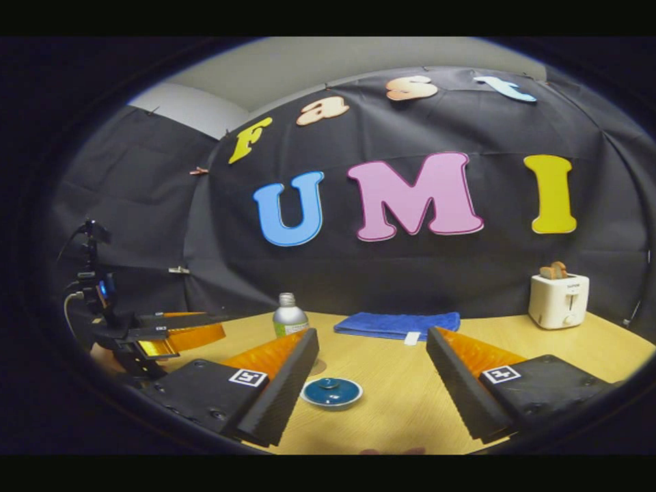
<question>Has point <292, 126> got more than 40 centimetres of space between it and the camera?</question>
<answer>Yes.</answer>
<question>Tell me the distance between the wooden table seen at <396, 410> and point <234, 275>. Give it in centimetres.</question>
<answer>Roughly 87.8 centimetres.</answer>
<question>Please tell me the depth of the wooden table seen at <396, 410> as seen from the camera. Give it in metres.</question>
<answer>Roughly 0.176 metres.</answer>
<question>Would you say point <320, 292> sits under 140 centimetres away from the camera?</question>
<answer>Yes.</answer>
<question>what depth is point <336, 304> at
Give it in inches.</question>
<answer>Roughly 27.5 inches.</answer>
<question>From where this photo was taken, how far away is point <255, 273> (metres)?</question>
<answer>Roughly 0.872 metres.</answer>
